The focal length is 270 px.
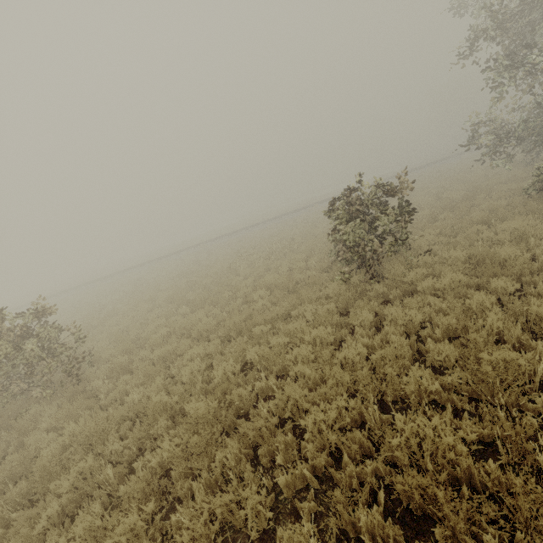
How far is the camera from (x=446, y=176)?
23547mm

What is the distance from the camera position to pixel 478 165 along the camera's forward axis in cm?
2389

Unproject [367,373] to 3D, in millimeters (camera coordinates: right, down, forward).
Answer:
(1489, 1581, 4199)

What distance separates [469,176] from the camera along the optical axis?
19516 millimetres

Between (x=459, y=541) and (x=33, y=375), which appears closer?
(x=459, y=541)

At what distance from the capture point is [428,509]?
2.80 metres

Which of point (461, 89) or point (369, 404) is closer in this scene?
point (369, 404)

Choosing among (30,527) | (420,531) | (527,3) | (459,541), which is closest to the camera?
(459,541)

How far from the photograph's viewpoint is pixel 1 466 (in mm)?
5891

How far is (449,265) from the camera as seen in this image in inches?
308

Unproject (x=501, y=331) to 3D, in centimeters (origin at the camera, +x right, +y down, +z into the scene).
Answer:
(404, 105, 476)

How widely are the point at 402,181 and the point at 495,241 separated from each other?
362 centimetres

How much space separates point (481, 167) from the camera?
2086cm

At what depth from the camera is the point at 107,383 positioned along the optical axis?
7.65m

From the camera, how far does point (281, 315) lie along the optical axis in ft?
27.9

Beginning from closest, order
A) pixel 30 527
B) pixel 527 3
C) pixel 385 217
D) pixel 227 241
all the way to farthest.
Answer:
1. pixel 30 527
2. pixel 385 217
3. pixel 527 3
4. pixel 227 241

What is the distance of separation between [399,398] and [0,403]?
1014cm

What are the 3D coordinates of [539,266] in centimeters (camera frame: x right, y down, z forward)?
(641, -11, 650)

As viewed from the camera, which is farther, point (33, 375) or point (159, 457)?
point (33, 375)

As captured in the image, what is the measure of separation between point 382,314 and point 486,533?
13.9 ft

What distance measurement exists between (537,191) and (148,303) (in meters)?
17.9

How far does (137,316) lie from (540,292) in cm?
1479
